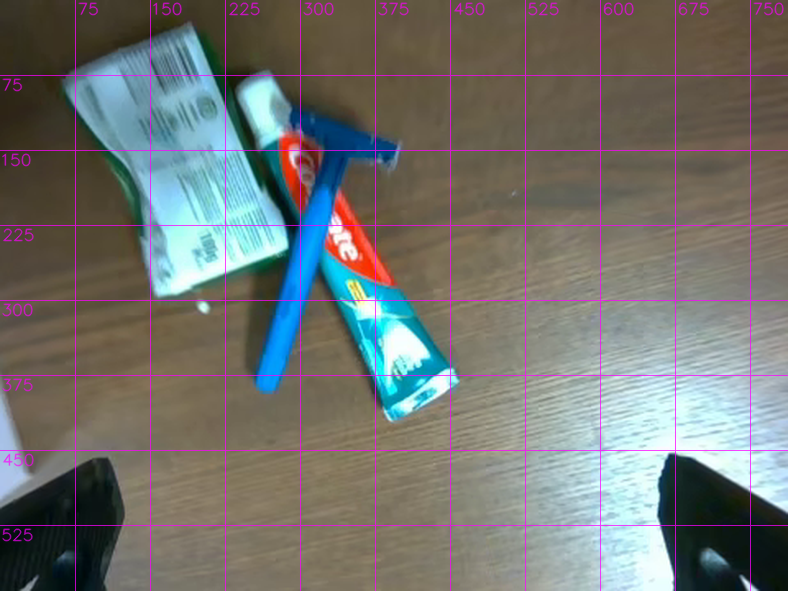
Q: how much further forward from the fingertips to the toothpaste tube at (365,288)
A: Something like 12.1 cm.
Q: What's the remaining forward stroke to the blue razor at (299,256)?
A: Around 11.3 cm forward.
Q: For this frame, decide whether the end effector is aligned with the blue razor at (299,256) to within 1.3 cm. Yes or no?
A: No
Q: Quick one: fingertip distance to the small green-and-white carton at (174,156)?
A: I'd put it at 14.7 cm.
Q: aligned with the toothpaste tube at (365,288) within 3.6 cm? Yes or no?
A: Yes
